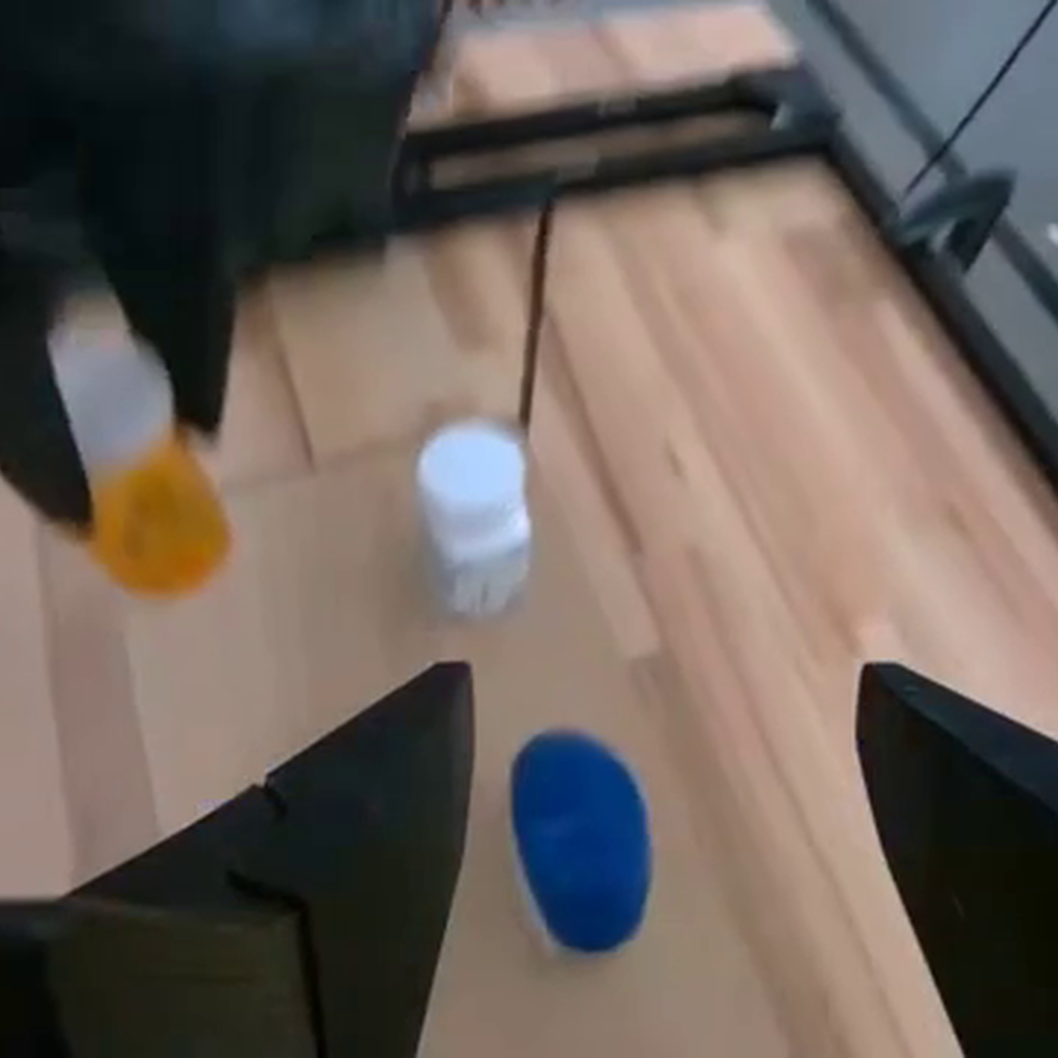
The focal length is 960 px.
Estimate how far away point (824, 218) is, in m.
0.637
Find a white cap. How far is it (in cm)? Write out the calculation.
Pixel: (471, 465)
Edge pixels: (471, 421), (471, 533)
Size in pixels = 533 − 421 = 112 px
Actual size ≈ 4.4 cm
Depth = focal length × actual size / size in pixels = 960 × 4.4 / 112 = 37.7 cm
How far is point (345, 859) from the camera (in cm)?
6.4
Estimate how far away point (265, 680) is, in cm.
39.4
